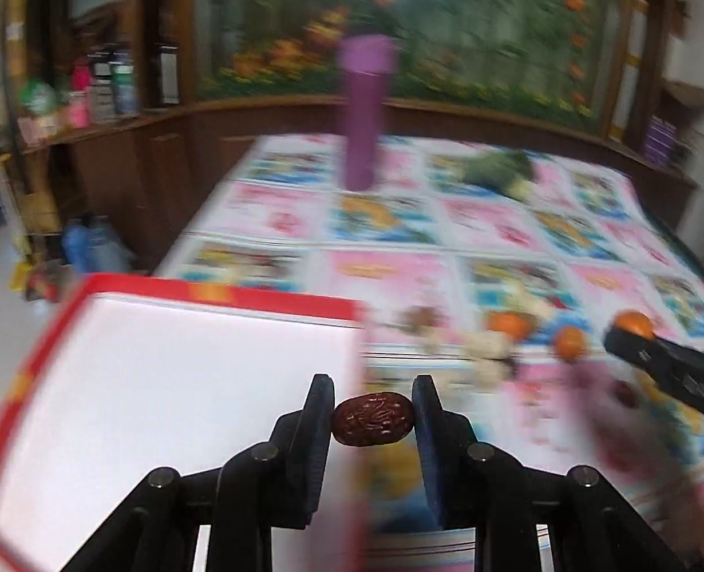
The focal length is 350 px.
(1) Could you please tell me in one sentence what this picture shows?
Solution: A black two-fingered gripper holds a wrinkled, dark reddish-brown date above a table with a colourful patterned cloth, beside a white surface with a red border.
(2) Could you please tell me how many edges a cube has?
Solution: A cube has twelve edges.
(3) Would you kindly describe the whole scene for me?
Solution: A table covered with a colourful patterned cloth holds a white surface with a red border, a tall purple object and several small orange, pale and dark items. In the foreground, a black gripper is holding a dark, wrinkled date, and part of another black device shows at the right edge. Behind the table are a curved brown wooden ledge, some bottles on the left and a colourful, plant-like backdrop.
(4) Which one is closer to the lens, the purple bottle near (364, 118) or the date near (373, 420), in this image?
Solution: date
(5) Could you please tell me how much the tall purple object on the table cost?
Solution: Sorry, I can't tell its price.
